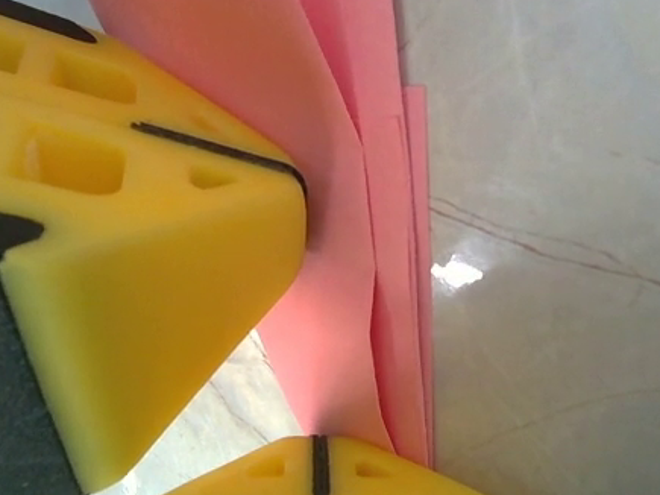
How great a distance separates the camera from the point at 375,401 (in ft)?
0.270

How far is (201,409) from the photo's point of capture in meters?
0.116

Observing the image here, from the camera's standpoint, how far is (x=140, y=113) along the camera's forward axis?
0.071 meters

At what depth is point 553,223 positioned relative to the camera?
0.062 meters

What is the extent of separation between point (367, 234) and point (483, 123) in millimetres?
20

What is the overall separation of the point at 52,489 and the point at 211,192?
3.6 cm

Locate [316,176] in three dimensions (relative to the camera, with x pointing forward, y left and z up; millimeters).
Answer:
(77, 2, 9)

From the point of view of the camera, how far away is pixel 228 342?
2.82 inches

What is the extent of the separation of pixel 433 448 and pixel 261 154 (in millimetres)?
46

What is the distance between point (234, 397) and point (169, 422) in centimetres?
4.1

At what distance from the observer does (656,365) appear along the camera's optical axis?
0.196 ft

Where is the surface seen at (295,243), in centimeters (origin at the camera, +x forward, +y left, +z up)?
(7.7, 0.5, 0.0)

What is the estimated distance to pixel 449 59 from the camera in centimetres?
6.4

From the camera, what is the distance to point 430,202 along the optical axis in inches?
2.79

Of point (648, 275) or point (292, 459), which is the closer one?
point (648, 275)

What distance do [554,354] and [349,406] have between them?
31mm

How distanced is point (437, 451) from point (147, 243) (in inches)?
1.98

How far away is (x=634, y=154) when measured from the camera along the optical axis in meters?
0.056

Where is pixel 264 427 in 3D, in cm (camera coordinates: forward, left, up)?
(10.4, 1.1, -3.1)

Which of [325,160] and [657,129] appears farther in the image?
[325,160]
